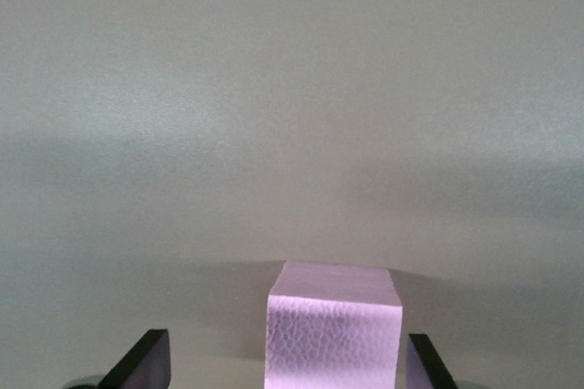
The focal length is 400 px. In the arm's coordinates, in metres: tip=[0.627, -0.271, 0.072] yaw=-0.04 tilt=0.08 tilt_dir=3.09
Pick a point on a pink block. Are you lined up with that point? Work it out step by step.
Pink block: pixel (334, 347)
Going straight down, the gripper lands at: (293, 338)
Gap right in the image ≈ 0.018 m
Gap up in the image ≈ -0.004 m
Image right, in the arm's axes = (cos(yaw), sin(yaw)) = (cos(-0.04), sin(-0.04)) = (0.999, -0.040)
Image up, in the arm's axes = (-sin(yaw), cos(yaw)) = (0.040, 0.999)
Move = gap right · image right + gap up · image up = 0.018 · (0.999, -0.040) + (-0.004) · (0.040, 0.999) = (0.018, -0.005) m
Target = tip + move = (0.627, -0.271) + (0.018, -0.005) = (0.645, -0.276) m
Distance to move = √(0.018² + (-0.005)²) = 0.019 m
Lined up (within 0.02 m)? 0.019 < 0.02, so yes
